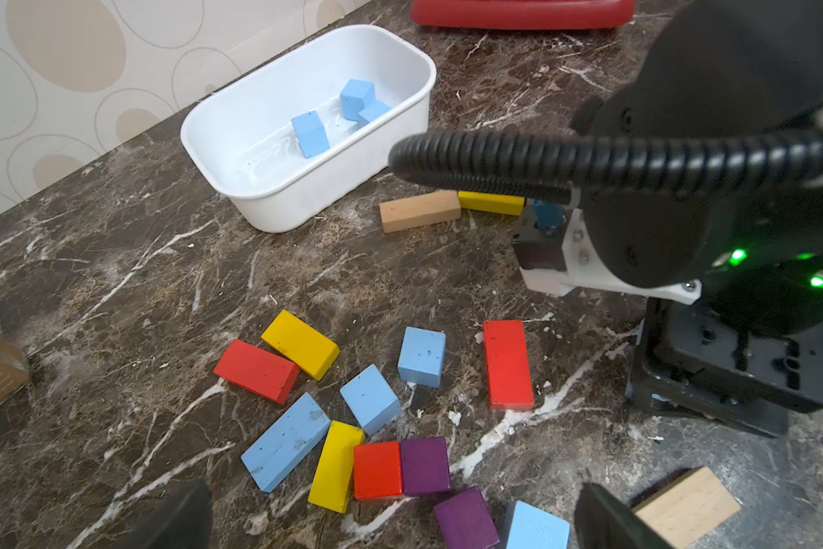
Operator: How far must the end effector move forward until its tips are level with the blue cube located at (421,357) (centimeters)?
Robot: ~14.7 centimeters
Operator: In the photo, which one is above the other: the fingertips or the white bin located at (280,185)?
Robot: the white bin located at (280,185)
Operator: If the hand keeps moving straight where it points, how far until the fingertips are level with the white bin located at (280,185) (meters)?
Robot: ~0.248 meters
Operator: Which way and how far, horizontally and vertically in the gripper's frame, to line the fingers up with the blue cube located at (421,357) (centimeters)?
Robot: 1.9 centimeters right, 6.5 centimeters down
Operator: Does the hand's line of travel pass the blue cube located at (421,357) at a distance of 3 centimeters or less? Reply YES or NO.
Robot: NO
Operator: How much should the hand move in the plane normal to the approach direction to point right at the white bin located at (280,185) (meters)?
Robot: 0.095 meters left, 0.026 meters up
